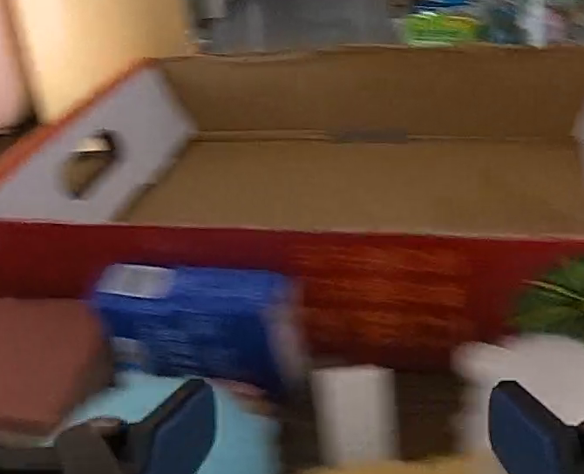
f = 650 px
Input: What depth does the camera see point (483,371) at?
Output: Roughly 18.7 cm.
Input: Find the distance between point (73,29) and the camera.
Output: Roughly 43.5 cm.
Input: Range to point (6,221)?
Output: Roughly 26.2 cm.
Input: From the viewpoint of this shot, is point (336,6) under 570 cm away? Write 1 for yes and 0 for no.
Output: 1
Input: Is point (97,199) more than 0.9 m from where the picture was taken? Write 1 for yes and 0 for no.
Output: 0
